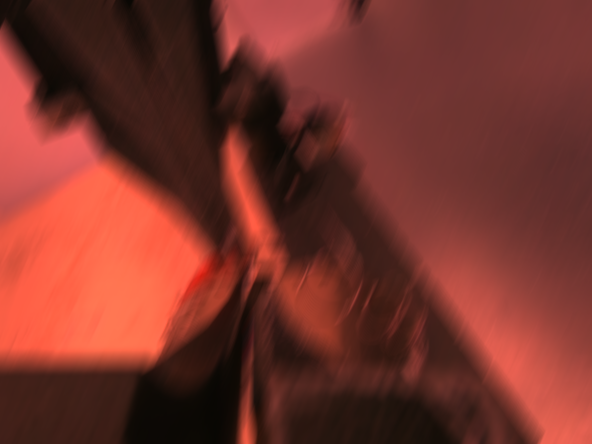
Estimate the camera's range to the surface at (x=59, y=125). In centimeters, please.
15.3 centimetres.
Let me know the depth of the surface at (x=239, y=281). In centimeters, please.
13.9 centimetres.
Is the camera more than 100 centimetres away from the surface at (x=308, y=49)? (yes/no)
No.
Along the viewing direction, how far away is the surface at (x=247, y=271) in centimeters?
14.0 centimetres.
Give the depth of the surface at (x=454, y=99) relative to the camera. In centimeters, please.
49.0 centimetres.
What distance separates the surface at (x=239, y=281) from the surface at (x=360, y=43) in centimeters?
60.4 centimetres.
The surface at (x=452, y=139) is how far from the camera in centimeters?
45.2 centimetres.
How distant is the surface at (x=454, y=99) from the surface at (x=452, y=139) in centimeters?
7.0 centimetres.
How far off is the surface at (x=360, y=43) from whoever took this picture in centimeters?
64.4 centimetres.
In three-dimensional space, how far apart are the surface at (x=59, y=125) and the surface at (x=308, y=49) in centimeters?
61.3 centimetres.
